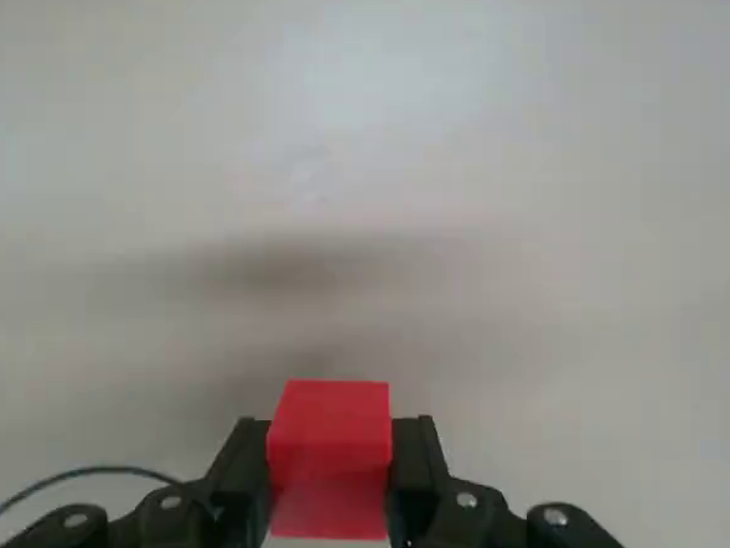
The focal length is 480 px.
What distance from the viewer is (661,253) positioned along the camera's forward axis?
251 millimetres

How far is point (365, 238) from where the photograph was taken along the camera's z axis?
24.0cm

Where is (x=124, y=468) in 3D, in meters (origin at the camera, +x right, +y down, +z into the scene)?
(-0.132, 0.106, 0.259)

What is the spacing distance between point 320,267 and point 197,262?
0.06 metres

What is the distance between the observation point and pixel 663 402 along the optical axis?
27.0 centimetres

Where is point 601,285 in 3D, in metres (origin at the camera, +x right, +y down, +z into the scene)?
(0.126, 0.006, 0.253)

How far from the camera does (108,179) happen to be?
0.23 metres

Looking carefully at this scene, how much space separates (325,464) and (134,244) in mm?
167

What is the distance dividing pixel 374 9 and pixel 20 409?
0.27 m

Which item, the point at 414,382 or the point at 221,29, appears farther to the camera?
the point at 414,382

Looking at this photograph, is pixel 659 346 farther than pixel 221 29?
Yes

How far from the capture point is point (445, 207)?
239 millimetres

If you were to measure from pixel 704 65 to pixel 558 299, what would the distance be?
13.2 centimetres

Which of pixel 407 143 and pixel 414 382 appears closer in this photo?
pixel 407 143

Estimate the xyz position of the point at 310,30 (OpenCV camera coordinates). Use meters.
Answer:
(-0.025, -0.110, 0.219)

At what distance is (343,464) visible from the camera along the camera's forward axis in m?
0.12

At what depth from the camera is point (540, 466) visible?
0.27 meters

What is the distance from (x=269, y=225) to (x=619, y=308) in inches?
7.46

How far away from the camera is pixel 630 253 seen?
0.25 metres

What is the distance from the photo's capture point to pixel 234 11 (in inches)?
8.48

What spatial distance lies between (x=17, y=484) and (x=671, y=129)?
0.39m

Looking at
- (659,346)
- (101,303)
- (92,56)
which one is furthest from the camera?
(659,346)

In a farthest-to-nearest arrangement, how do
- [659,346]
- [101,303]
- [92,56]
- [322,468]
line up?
[659,346] → [101,303] → [92,56] → [322,468]
